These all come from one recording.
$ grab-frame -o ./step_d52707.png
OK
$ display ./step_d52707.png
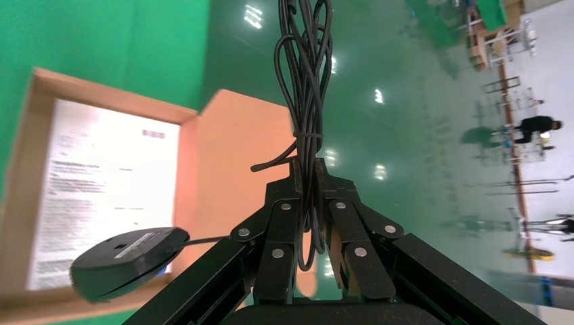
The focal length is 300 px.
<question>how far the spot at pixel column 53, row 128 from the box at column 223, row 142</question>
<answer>0.212m</answer>
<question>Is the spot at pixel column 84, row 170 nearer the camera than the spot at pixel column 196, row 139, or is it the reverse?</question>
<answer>the spot at pixel column 84, row 170</answer>
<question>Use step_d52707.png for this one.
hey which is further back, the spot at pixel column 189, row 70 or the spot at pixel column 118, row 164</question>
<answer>the spot at pixel column 189, row 70</answer>
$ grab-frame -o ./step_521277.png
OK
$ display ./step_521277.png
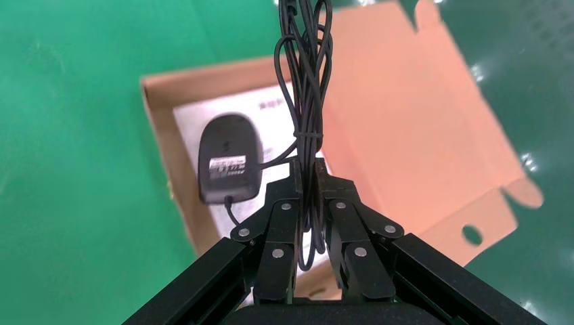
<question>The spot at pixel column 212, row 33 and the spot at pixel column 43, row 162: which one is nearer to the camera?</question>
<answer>the spot at pixel column 43, row 162</answer>
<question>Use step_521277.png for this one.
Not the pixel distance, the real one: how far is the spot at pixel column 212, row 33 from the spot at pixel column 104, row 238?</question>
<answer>0.257m</answer>
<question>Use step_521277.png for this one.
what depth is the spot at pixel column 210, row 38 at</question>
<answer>0.356m</answer>
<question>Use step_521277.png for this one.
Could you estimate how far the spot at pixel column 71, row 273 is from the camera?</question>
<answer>0.234m</answer>
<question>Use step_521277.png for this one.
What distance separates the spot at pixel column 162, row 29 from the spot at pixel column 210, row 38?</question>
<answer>0.054m</answer>
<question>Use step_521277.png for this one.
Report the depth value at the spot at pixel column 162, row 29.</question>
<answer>0.334m</answer>
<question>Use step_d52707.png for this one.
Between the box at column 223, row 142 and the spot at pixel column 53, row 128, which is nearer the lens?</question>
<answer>the spot at pixel column 53, row 128</answer>
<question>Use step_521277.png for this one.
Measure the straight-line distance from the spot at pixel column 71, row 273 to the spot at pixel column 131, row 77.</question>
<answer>0.190m</answer>
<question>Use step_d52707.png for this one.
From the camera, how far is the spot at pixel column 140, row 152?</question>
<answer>0.418m</answer>
